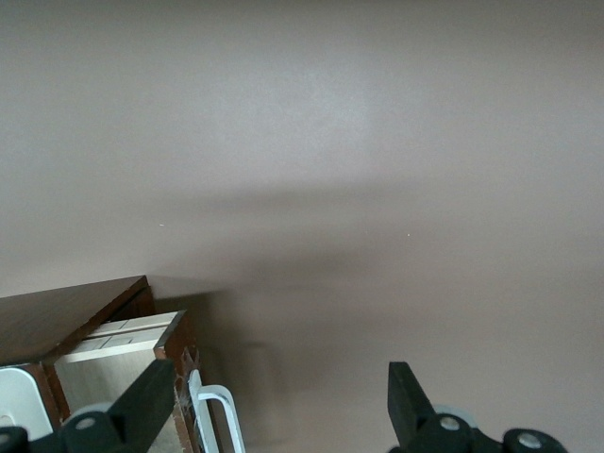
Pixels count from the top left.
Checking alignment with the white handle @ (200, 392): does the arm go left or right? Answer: left
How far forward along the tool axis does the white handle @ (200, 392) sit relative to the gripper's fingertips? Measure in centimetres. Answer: 18.5
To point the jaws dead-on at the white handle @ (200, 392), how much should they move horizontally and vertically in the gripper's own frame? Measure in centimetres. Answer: 9.3 to the left, then 14.2 down
